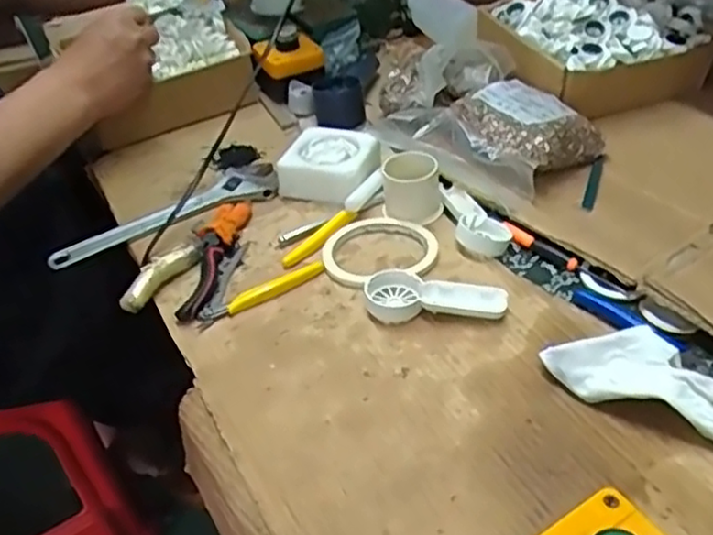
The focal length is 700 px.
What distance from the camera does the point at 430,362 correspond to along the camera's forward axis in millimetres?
528

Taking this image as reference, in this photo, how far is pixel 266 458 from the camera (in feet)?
1.554

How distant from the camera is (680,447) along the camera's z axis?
451 millimetres

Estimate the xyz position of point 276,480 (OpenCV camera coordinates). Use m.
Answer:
(-0.052, 0.139, 0.458)

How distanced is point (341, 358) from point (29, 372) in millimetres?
467

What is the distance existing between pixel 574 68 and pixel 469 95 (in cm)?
10.9

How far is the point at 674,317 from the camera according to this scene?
53.6 centimetres

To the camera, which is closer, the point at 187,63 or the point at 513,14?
the point at 513,14

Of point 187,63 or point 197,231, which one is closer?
point 197,231

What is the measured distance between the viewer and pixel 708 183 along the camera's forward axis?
66.6 centimetres

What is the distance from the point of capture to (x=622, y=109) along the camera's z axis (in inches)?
30.22

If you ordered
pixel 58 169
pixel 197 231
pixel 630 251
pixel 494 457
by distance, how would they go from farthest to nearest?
1. pixel 58 169
2. pixel 197 231
3. pixel 630 251
4. pixel 494 457

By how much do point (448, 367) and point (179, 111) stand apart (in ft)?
1.531

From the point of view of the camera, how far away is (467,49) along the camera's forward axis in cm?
71.7

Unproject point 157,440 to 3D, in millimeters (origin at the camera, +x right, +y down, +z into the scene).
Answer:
(-325, 282, 1145)

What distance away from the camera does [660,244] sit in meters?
0.589

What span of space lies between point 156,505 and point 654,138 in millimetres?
983

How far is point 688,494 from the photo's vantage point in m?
0.426

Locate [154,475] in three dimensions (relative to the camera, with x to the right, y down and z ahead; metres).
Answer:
(-0.342, 0.353, 1.185)

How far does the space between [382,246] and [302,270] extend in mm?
77

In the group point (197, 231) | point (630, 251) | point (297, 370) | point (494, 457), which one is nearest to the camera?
point (494, 457)

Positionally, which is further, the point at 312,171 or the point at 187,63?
the point at 187,63

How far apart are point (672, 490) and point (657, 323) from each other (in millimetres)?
150
